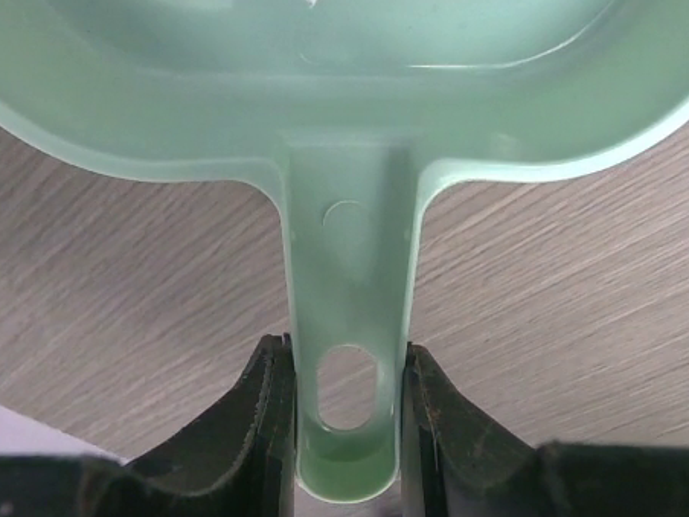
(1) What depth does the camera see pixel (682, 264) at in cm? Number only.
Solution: 17.4
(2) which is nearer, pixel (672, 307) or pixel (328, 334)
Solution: pixel (328, 334)
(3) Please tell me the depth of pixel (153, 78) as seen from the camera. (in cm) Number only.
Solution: 12.2
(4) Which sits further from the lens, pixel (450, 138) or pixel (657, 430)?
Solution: pixel (657, 430)
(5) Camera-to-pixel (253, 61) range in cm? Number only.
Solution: 12.4
